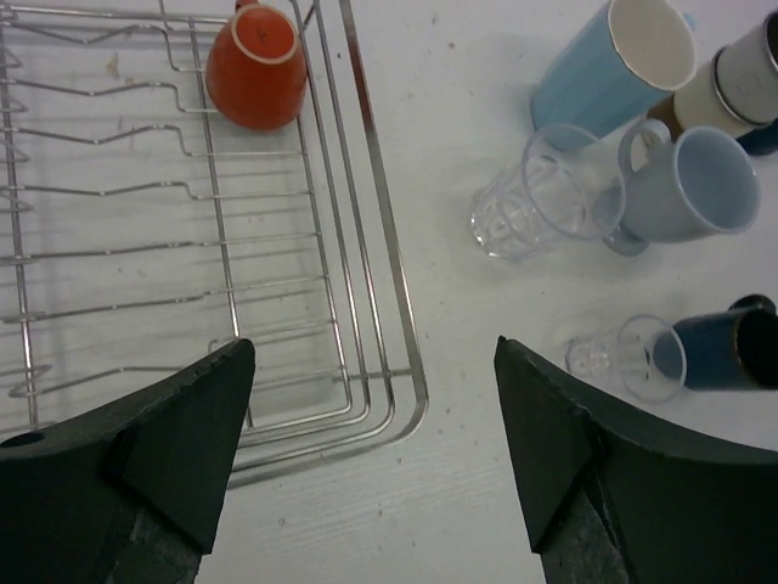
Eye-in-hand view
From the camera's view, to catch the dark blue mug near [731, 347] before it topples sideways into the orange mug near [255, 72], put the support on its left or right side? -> left
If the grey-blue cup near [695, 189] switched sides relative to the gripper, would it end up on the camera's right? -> no
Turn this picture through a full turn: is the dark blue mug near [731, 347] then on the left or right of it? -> right
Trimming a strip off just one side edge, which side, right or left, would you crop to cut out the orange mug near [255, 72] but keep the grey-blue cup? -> left
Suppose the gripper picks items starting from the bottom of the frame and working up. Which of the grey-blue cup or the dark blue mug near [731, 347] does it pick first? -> the dark blue mug
